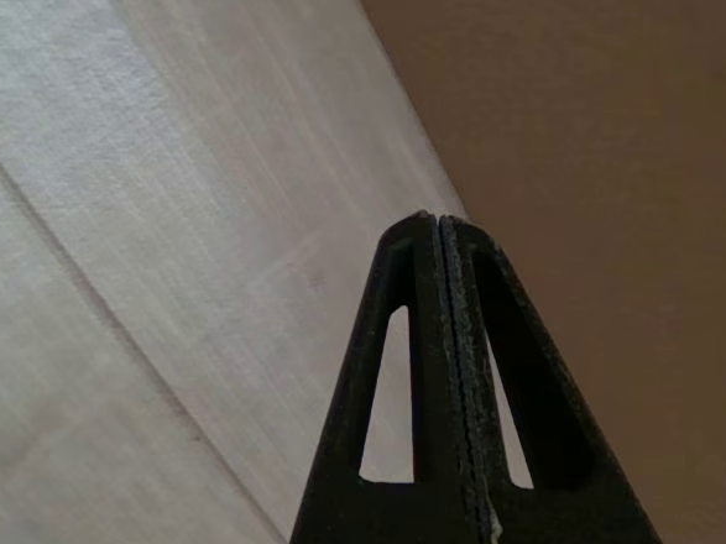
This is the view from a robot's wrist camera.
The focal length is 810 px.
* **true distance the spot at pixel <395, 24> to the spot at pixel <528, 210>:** 5.8 cm
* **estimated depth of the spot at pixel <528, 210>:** 20.7 cm
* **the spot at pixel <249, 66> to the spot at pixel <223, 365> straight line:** 6.8 cm
